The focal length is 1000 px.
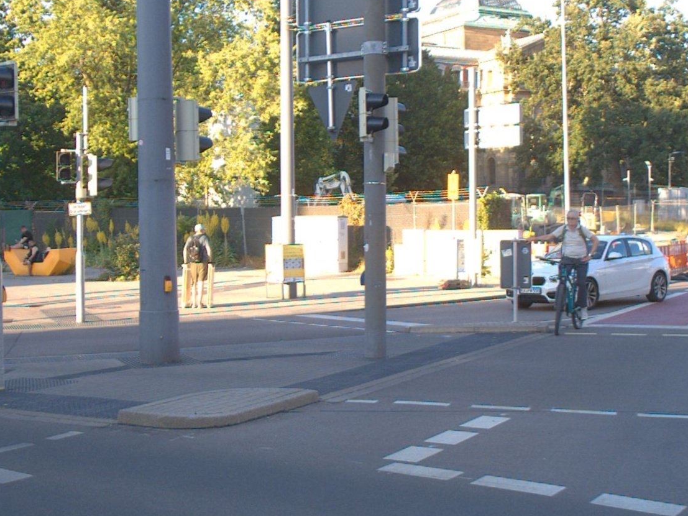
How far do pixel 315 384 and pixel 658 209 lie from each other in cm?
6651

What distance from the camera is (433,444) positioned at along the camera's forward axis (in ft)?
24.1

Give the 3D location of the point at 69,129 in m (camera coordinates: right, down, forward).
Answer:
(-15.30, -6.87, 55.21)

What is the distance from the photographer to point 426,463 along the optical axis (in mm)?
6765

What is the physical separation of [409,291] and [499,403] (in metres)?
16.6

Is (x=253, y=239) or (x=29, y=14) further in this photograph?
(x=29, y=14)

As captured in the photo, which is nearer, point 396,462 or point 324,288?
point 396,462

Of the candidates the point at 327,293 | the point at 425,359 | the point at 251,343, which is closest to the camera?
the point at 425,359

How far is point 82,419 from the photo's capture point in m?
8.56

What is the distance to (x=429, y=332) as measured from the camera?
615 inches

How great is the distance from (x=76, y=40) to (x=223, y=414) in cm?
4659

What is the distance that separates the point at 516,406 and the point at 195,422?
2.88 meters

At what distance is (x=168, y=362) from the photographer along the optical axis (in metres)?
12.4

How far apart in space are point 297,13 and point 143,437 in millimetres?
7324

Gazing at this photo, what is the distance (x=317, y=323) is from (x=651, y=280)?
7922 millimetres

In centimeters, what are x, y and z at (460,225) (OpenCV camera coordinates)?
(378, -100, 3275)

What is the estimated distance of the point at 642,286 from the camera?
21.6m

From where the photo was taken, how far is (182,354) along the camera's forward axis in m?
12.5

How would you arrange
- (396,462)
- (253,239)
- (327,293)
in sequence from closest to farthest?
(396,462), (327,293), (253,239)

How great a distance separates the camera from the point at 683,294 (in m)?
23.6

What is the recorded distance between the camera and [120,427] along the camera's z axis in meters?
8.10

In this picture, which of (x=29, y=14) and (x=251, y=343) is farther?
(x=29, y=14)

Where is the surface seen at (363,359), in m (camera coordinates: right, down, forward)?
(0.24, 1.19, 12.46)
